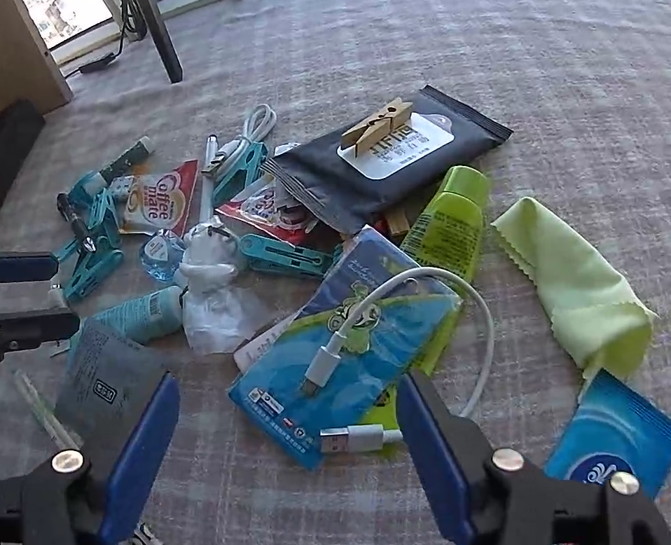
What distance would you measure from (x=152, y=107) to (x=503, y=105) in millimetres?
322

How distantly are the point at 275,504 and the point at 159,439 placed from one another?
119mm

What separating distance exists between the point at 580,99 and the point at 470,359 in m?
0.220

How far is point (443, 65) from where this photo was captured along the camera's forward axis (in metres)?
0.315

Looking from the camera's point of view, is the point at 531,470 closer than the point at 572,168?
Yes

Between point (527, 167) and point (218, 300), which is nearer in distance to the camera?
point (218, 300)

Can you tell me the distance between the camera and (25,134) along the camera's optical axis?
41.0 centimetres

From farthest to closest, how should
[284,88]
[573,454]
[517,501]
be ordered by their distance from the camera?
[284,88] → [573,454] → [517,501]

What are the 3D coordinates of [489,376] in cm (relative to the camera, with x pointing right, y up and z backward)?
(7.6, -5.1, -19.9)

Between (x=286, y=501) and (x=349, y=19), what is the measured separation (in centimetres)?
41.4

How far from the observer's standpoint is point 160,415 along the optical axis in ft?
0.318

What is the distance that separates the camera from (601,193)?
0.230 m

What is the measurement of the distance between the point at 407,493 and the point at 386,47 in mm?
338

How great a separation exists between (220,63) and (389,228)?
0.281 meters

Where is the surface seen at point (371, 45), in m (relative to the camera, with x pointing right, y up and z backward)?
(0.037, 0.202, -0.348)

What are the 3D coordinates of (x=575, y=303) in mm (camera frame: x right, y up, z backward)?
(120, -16, -191)

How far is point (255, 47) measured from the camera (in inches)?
15.35

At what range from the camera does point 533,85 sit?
0.285m

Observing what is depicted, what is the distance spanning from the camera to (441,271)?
20.5cm

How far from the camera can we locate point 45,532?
0.050 metres

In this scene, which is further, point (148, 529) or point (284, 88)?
point (284, 88)

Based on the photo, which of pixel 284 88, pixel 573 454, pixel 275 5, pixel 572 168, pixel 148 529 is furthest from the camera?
pixel 275 5

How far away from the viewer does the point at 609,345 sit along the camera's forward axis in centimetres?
16.8
